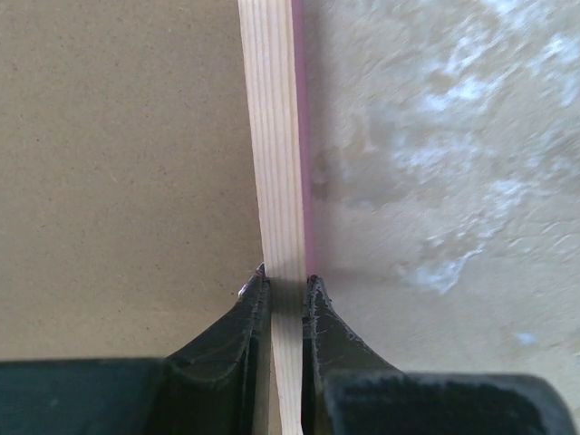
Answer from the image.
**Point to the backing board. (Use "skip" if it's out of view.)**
(x=86, y=163)

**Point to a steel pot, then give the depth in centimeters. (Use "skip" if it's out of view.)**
skip

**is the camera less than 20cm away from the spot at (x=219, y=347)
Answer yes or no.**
yes

